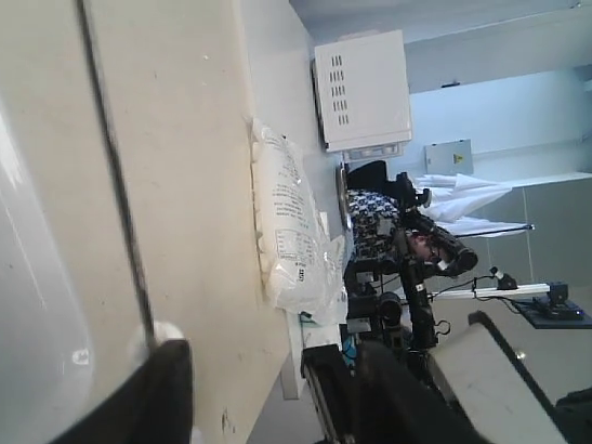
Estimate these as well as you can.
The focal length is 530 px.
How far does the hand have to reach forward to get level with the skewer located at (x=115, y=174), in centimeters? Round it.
27 centimeters
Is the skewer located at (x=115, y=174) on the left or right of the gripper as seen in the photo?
left
